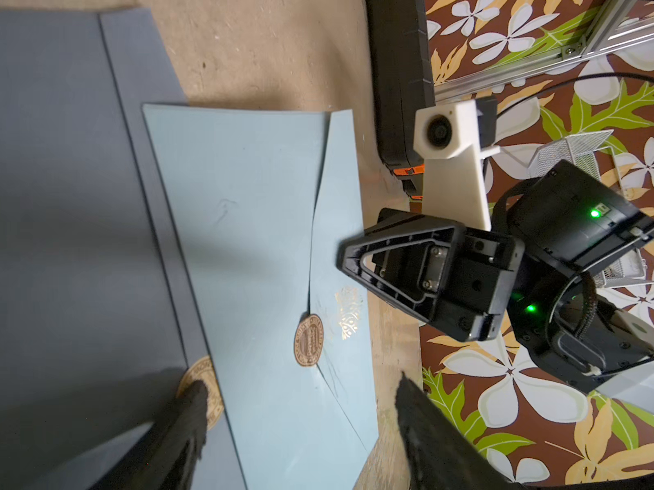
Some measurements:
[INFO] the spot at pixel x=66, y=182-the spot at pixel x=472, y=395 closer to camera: The spot at pixel x=66, y=182
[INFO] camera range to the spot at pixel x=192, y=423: 0.081 m
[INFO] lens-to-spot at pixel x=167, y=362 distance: 0.086 m
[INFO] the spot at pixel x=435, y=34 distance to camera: 0.571 m
